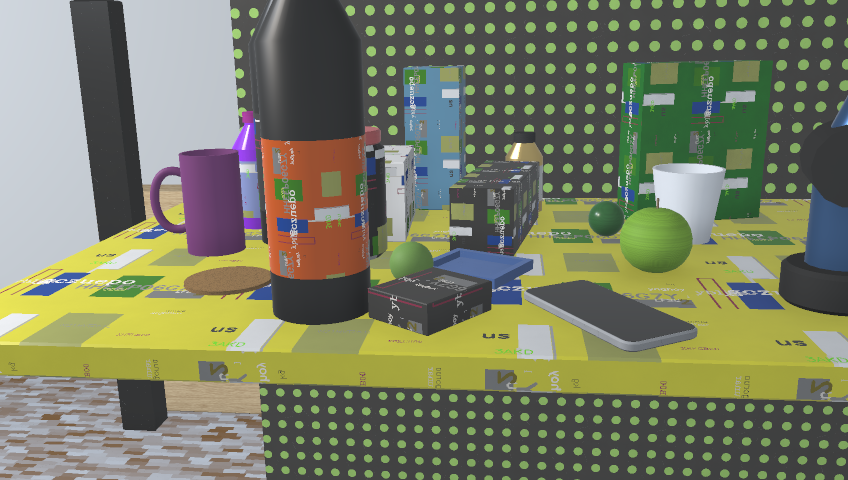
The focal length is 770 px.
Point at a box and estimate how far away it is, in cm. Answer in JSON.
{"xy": [695, 128], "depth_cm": 96.3}
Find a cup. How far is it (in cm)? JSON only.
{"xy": [690, 194], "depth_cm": 85.8}
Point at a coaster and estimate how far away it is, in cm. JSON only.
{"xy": [227, 280], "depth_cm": 76.3}
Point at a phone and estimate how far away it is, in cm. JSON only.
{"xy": [611, 315], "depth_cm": 63.2}
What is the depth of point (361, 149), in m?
0.64
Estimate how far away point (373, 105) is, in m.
1.42
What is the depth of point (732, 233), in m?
0.93
